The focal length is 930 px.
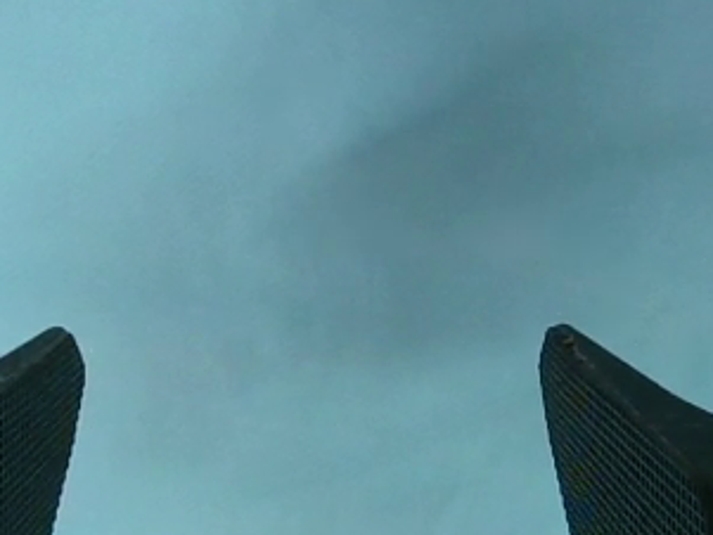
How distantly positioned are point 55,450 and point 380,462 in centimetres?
9.8

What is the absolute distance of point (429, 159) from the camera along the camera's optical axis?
192 mm

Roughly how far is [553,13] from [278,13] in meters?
0.055

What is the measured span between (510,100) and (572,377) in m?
0.072

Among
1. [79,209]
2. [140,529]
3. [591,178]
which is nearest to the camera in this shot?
[591,178]

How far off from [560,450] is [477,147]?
2.81 inches

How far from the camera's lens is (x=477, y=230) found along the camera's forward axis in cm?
19.6

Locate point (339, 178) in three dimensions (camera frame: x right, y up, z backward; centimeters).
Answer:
(-0.4, 1.9, -19.7)

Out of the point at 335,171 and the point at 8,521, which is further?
the point at 335,171

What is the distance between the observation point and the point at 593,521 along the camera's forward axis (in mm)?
121

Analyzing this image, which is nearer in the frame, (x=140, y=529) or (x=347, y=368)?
(x=347, y=368)

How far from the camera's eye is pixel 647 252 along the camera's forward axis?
190 mm

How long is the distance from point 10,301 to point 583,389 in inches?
5.90

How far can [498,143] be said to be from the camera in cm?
18.9

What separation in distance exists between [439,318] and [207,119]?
0.217 ft

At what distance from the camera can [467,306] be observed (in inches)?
7.94

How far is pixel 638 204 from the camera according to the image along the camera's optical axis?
7.38 inches

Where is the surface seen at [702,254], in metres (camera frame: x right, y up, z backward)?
(0.070, 0.003, -0.189)

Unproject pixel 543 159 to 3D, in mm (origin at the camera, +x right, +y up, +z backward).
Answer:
(38, 22, -188)

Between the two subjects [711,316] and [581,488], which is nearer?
[581,488]

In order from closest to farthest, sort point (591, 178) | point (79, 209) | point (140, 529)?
point (591, 178) → point (79, 209) → point (140, 529)

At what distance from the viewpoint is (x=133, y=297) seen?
216mm

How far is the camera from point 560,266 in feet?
0.639
